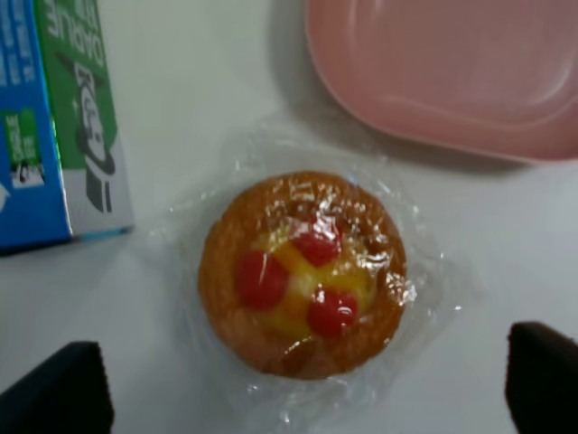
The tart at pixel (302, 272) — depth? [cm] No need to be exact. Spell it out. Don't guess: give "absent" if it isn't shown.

Nineteen centimetres

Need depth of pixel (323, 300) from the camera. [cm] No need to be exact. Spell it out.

Nineteen centimetres

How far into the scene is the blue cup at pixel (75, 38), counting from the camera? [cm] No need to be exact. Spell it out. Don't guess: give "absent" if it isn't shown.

absent

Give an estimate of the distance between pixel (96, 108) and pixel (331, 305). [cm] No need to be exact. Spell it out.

Eleven centimetres

